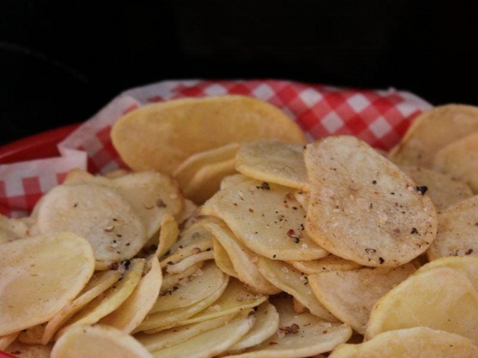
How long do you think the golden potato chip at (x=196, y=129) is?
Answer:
7.1 cm
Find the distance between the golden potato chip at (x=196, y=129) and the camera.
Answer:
37.4 cm
